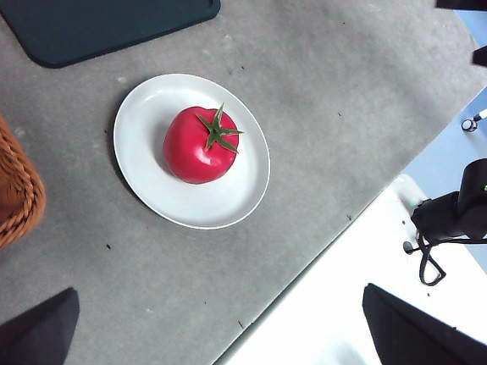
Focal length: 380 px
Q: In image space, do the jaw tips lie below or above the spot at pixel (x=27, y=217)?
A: Below.
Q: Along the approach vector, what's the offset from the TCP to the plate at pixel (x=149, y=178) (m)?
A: Approx. 0.289 meters.
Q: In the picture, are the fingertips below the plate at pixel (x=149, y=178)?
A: Yes.
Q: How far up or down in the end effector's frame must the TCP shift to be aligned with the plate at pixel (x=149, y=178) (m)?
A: Down: 0.047 meters.
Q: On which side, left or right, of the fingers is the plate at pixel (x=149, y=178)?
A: Left!
